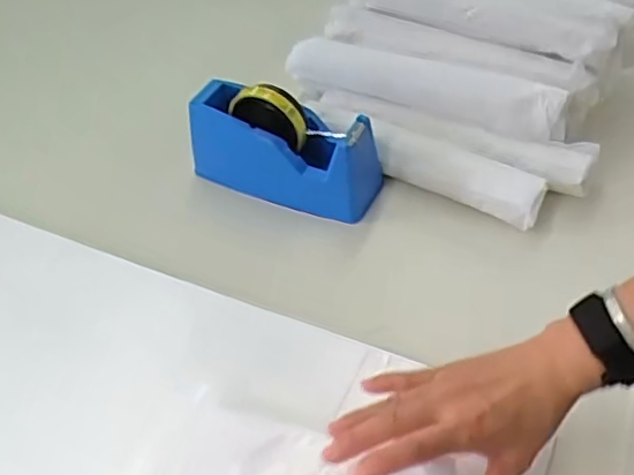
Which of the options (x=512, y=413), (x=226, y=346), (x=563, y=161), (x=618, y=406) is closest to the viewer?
(x=512, y=413)

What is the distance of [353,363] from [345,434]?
0.112m

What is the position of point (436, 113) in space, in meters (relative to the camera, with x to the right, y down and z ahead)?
(0.117, -0.122, 0.659)

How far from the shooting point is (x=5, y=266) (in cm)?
65.6

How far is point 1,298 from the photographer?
635 mm

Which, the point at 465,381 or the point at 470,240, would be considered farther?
the point at 470,240

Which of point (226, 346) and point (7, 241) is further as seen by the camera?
point (7, 241)

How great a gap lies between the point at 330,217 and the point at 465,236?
0.437 feet

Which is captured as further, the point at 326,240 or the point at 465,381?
the point at 326,240

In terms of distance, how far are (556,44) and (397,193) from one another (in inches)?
8.14

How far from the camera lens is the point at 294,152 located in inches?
24.94

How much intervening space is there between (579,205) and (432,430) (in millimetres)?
323

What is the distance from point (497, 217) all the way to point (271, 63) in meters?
0.751

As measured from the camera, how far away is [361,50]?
68.5cm

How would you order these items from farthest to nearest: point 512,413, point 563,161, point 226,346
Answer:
point 563,161 > point 226,346 > point 512,413

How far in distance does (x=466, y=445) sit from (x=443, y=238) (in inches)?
10.88

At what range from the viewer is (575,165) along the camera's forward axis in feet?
2.058

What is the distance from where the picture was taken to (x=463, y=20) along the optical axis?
65.7 cm

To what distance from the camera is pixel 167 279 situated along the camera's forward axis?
2.013ft

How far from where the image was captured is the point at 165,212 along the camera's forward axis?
0.780 meters

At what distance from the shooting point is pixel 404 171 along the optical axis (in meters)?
0.669

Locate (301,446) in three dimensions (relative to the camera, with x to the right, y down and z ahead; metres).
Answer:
(-0.011, 0.149, 0.475)

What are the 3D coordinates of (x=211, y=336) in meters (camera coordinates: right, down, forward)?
(-0.090, 0.084, 0.571)
